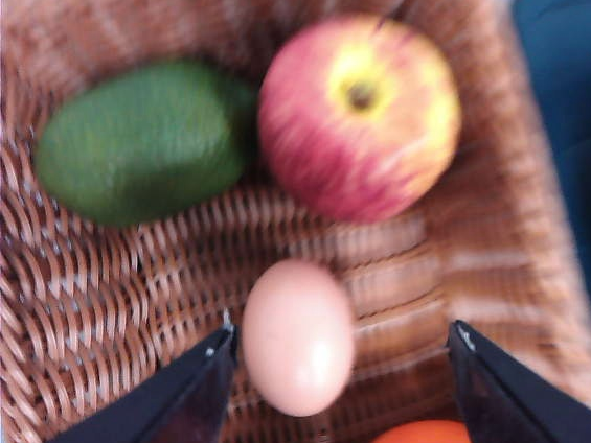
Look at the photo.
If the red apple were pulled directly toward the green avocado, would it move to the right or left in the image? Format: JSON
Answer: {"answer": "left"}
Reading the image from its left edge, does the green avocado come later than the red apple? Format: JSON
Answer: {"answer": "no"}
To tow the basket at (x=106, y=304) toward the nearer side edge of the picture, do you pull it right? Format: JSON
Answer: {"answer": "no"}
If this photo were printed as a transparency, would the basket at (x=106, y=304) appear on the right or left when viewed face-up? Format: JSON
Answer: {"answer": "left"}
